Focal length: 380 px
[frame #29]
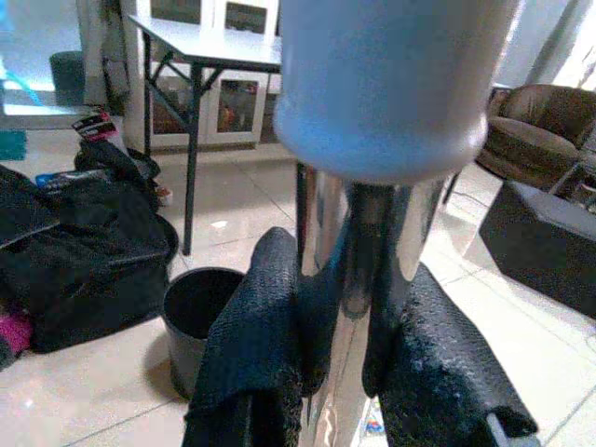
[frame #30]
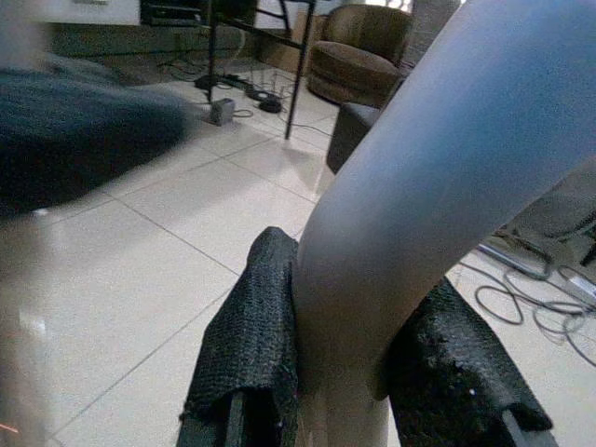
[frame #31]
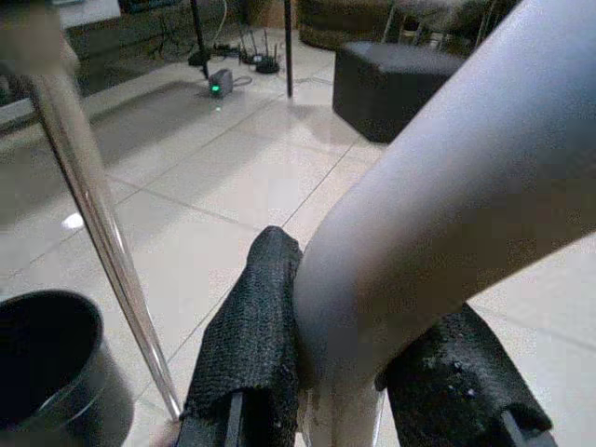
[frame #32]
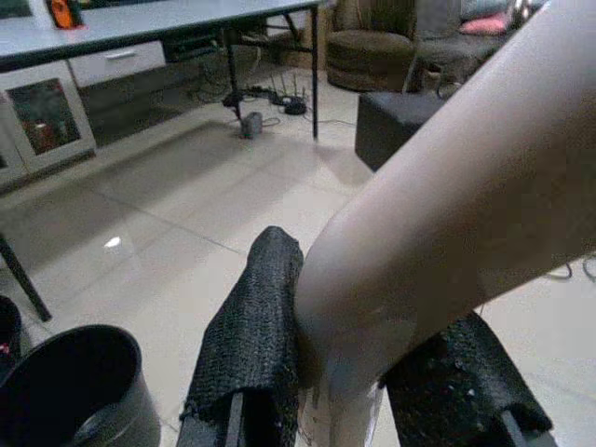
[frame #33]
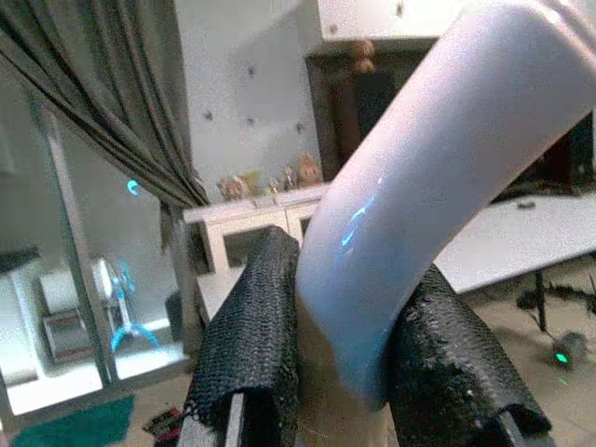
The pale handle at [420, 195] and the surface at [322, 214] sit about 0.018 meters from each other.
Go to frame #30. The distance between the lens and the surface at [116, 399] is 0.738 meters.
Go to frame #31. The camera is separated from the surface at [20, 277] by 0.996 meters.
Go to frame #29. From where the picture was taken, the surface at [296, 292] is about 0.065 meters away.
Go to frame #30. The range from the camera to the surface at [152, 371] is 0.795 meters.
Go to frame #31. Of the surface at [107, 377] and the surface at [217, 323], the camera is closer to the surface at [217, 323].
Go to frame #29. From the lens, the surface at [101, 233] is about 0.982 meters away.
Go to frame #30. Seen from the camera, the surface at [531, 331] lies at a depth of 1.092 meters.
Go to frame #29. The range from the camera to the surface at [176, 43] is 1.033 meters.
